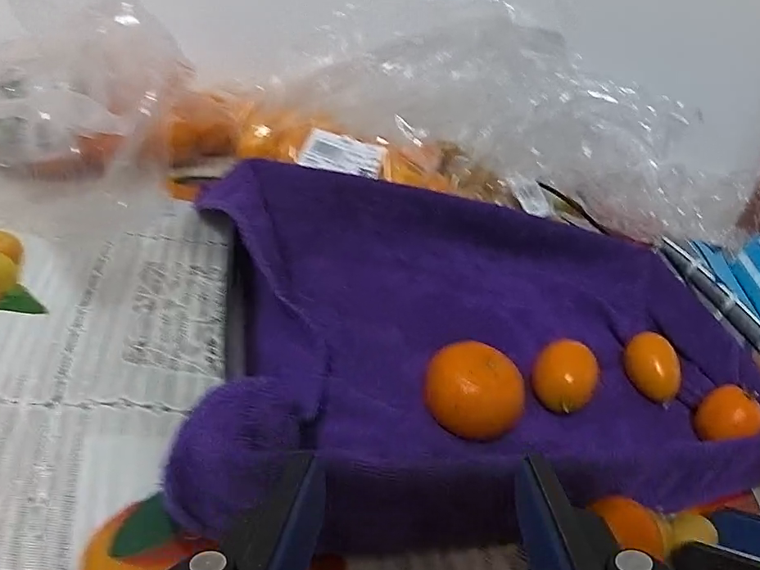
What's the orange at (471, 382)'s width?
around 4 centimeters
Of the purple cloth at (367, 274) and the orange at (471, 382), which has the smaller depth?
the orange
